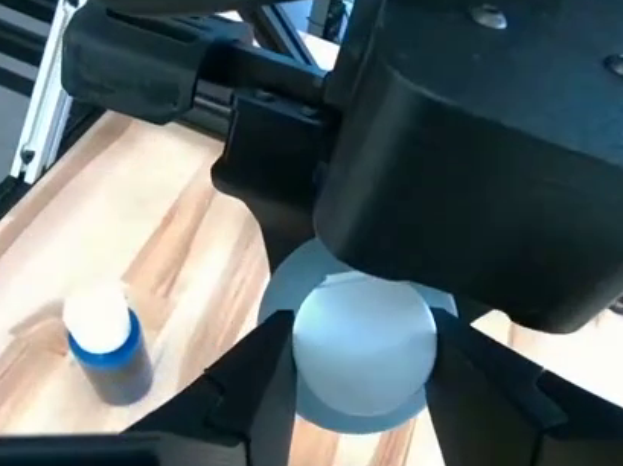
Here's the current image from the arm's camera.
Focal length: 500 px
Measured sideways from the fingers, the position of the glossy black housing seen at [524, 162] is 0.012 meters to the right.
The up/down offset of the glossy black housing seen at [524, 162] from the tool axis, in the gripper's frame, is 0.045 meters up.
